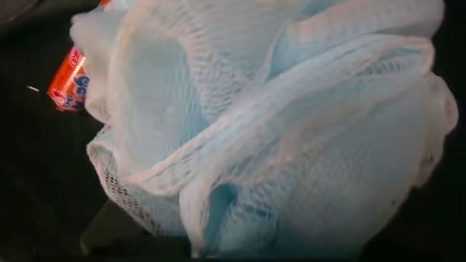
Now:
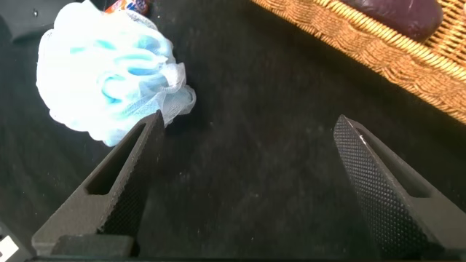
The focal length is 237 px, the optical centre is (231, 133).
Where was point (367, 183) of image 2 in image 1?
on the gripper
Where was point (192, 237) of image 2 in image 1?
out of view
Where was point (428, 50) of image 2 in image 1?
out of view
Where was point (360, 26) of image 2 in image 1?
out of view
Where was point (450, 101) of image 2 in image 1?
out of view
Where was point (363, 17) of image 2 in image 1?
out of view
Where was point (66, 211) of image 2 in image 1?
on the gripper
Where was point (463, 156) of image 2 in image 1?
out of view
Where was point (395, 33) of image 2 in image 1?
out of view
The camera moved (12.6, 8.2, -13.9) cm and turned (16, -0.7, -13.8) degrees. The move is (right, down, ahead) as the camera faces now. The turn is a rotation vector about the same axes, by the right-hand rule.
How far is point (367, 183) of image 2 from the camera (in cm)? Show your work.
Same point in image 1: it moves with the camera, so can't triangulate
Depth ≈ 9.6 cm
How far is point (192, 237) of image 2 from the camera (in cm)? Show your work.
Same point in image 1: out of view, so can't triangulate
Depth ≈ 27.7 cm
